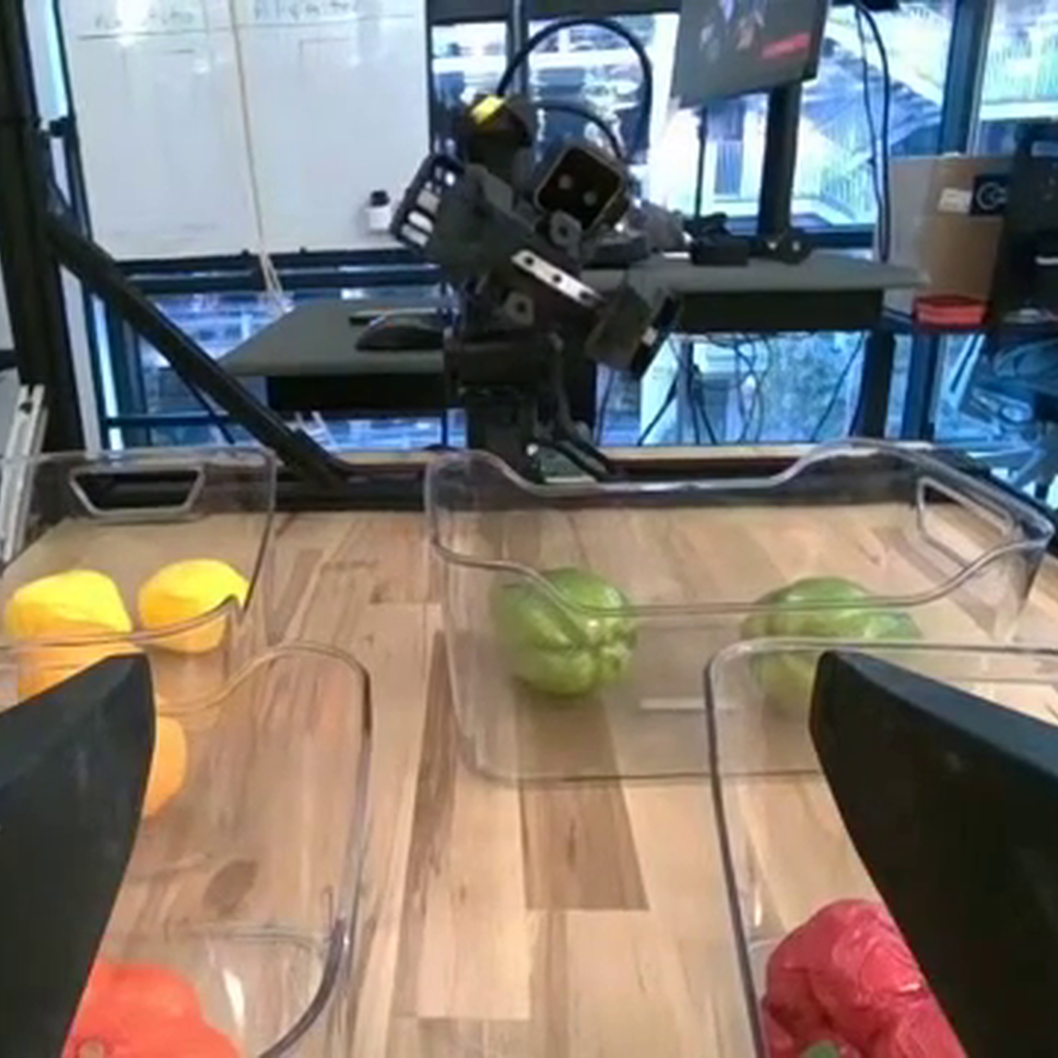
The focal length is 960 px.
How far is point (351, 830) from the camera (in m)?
0.388
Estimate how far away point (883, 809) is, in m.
0.094
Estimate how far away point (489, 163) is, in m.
0.598
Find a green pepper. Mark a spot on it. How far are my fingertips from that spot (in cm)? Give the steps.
Where the fingertips would meet: at (505, 697), depth ≈ 10.9 cm
Green pepper: at (559, 618), depth ≈ 44.9 cm
Ahead = object depth − fingertip depth = 44.9 − 10.9 = 34.0 cm
Right of the fingertips ≈ 5.9 cm
Down from the fingertips ≈ 2.1 cm
Total distance = √(ahead² + right² + down²) = √(34.0² + 5.9² + 2.1²) = 34.6 cm
